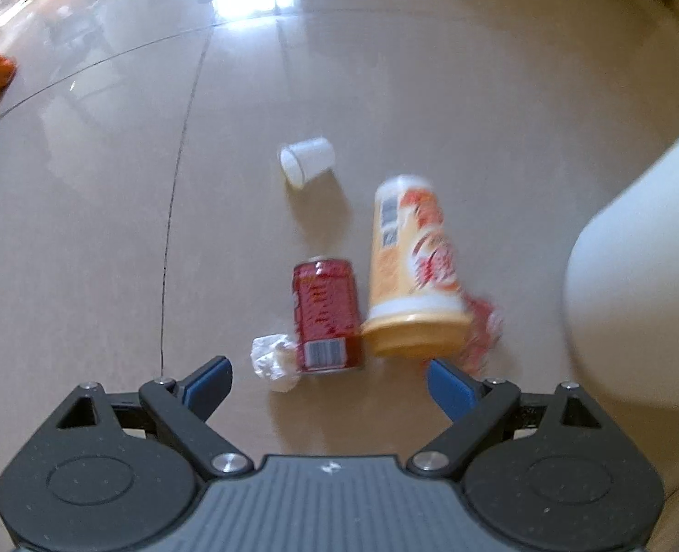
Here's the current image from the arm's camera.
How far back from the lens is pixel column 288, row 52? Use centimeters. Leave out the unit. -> 36.2
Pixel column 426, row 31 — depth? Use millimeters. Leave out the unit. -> 378
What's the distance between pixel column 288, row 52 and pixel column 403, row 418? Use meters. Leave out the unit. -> 0.437
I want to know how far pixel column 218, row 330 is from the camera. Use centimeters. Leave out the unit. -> 29.0
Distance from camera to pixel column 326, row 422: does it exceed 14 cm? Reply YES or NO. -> YES
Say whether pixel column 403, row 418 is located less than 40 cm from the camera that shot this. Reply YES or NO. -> YES
